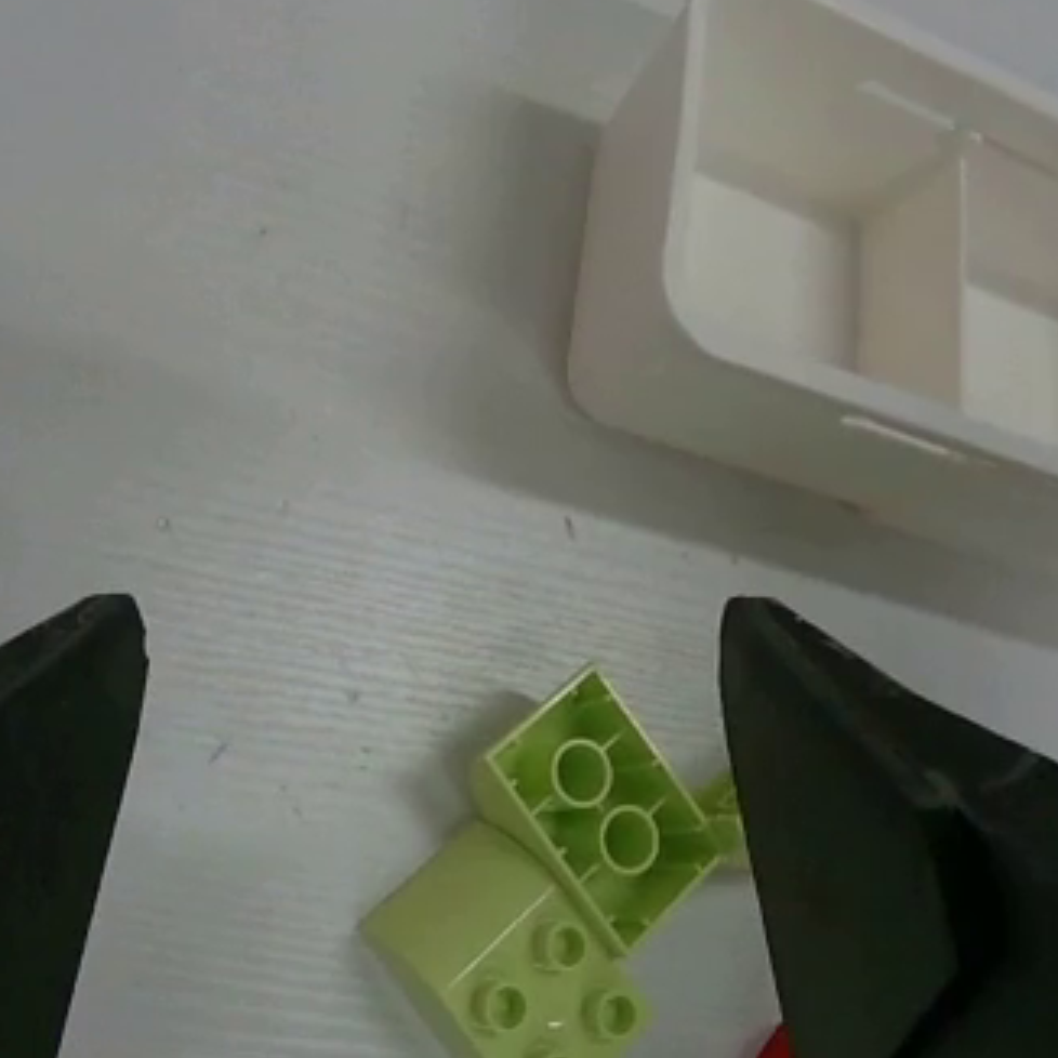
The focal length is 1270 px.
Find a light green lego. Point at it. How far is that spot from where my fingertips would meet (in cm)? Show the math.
Where the fingertips would meet: pixel (448, 624), depth ~ 14.9 cm
Light green lego: pixel (501, 968), depth ~ 23.1 cm
Forward = object depth - fingertip depth = 23.1 - 14.9 = 8.2 cm
Right of the fingertips ~ 0.6 cm
Down from the fingertips ~ 7.2 cm
Straight-line distance = sqrt(forward**2 + right**2 + down**2) = sqrt(8.2**2 + 0.6**2 + 7.2**2) = 10.9 cm
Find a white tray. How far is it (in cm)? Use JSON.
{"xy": [890, 280], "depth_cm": 32.2}
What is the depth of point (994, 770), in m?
0.091
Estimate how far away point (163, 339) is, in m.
0.258
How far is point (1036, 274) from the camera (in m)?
0.351
